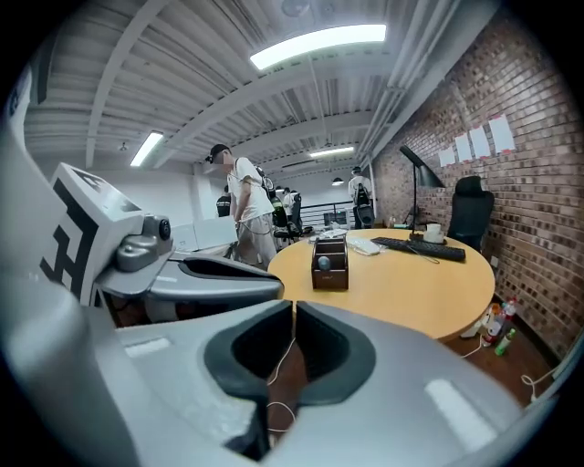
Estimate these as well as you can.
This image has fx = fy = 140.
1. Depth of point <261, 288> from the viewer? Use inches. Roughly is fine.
Roughly 4 inches from the viewpoint.
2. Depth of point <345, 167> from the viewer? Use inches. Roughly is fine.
Roughly 183 inches from the viewpoint.
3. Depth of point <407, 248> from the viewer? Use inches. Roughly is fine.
Roughly 19 inches from the viewpoint.
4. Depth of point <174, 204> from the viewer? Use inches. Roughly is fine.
Roughly 128 inches from the viewpoint.
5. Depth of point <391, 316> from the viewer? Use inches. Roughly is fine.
Roughly 9 inches from the viewpoint.
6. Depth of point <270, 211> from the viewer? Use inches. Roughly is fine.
Roughly 57 inches from the viewpoint.
